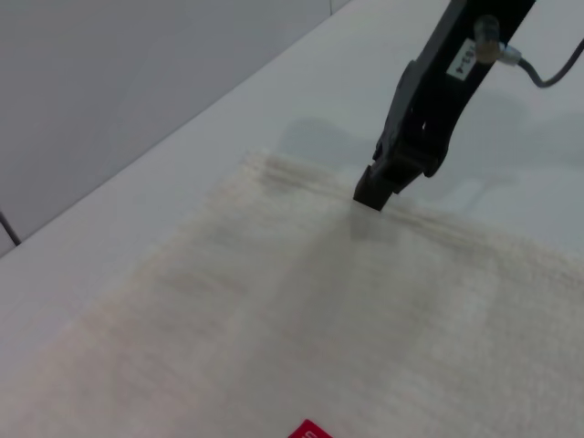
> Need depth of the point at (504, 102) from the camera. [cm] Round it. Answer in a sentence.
Its depth is about 44cm.
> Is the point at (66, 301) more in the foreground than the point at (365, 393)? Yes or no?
no
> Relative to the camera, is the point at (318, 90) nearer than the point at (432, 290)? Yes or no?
no
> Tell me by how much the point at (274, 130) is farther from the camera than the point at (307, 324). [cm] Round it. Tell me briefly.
Around 15cm deeper.
